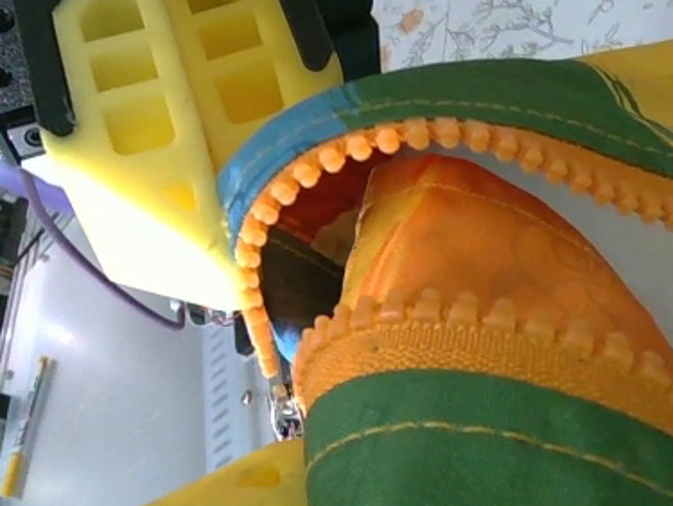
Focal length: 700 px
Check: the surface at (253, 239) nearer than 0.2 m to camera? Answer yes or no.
yes
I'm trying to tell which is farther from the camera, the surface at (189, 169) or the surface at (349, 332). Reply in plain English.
That would be the surface at (189, 169).
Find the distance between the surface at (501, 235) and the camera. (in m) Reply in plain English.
0.07 m.
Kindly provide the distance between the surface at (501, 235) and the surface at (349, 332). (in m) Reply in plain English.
About 0.02 m apart.
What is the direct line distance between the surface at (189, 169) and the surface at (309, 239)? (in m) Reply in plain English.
Roughly 0.02 m.
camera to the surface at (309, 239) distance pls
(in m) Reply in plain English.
That's 0.11 m.
